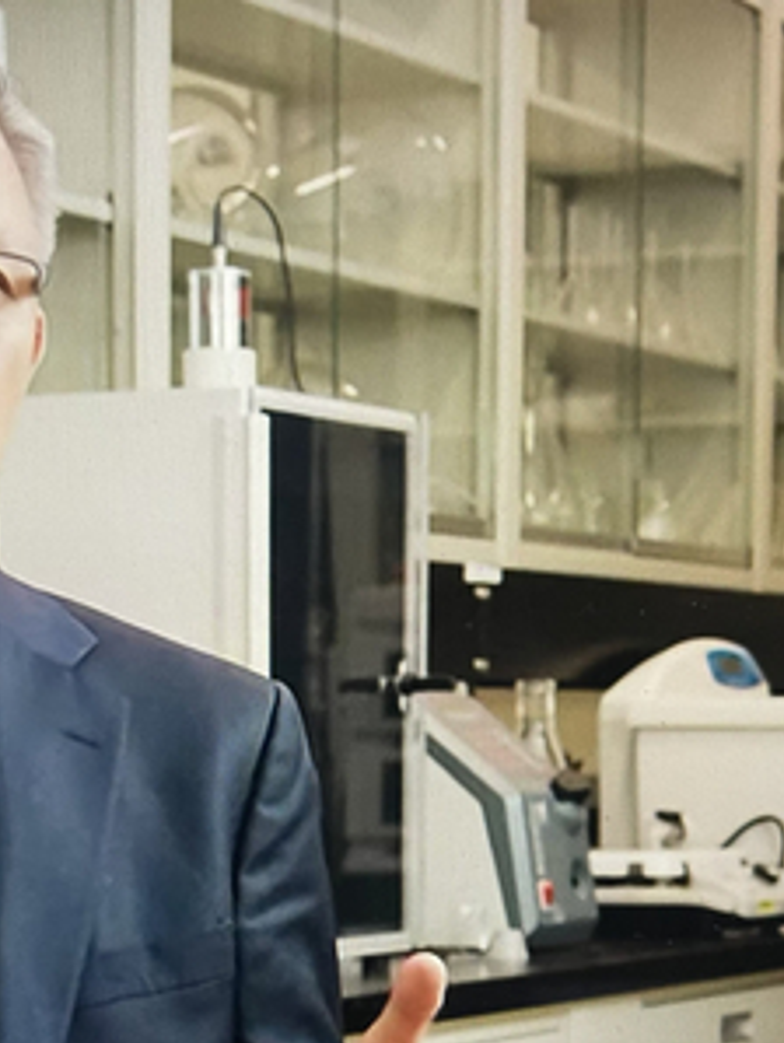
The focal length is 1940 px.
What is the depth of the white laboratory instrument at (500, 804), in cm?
211.1
